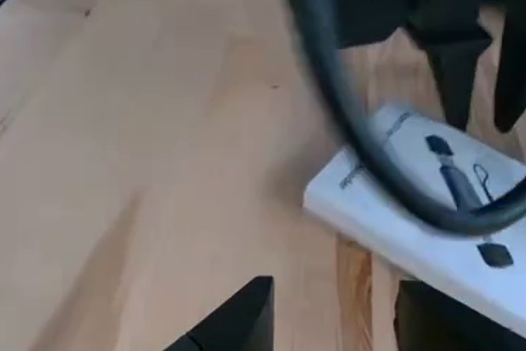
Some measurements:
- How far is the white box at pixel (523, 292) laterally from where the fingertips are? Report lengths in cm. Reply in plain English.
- Compared with the fingertips, the white box at pixel (523, 292) sits off to the side by 7.7 cm to the right.
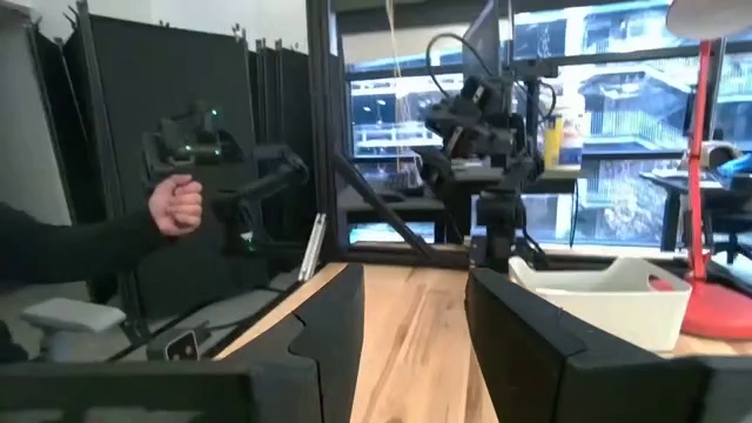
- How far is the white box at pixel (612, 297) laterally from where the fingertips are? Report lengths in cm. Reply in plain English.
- Compared with the fingertips, the white box at pixel (612, 297) sits off to the side by 25.5 cm to the right.
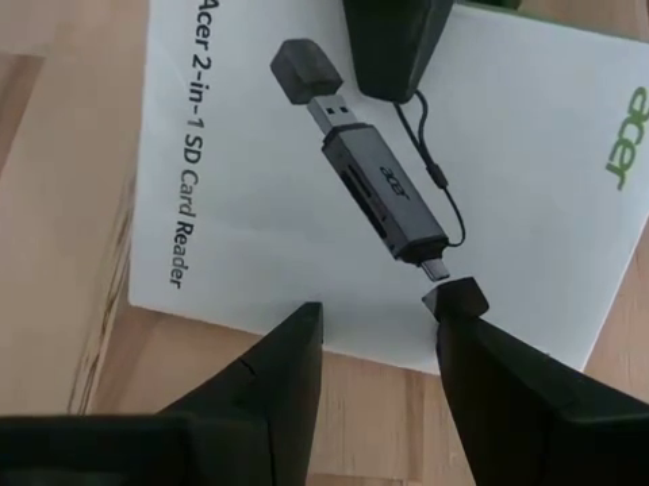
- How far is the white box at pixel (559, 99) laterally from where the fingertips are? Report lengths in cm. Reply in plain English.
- Compared with the fingertips, the white box at pixel (559, 99) sits off to the side by 3.5 cm to the right.
